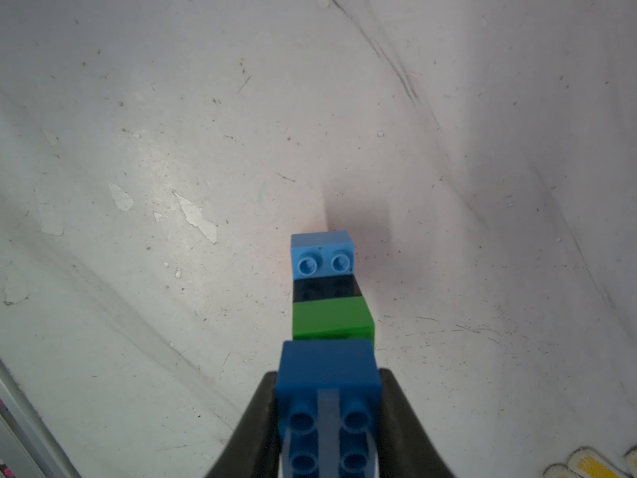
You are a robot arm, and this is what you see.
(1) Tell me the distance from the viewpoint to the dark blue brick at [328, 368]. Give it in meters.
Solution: About 0.073 meters
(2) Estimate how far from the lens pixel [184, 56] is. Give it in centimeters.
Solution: About 15.0 centimeters
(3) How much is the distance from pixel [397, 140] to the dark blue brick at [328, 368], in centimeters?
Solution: About 14.5 centimeters
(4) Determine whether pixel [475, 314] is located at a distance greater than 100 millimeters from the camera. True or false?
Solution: True
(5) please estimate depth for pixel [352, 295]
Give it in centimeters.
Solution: About 11.7 centimeters
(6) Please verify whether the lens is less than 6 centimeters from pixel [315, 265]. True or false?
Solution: False
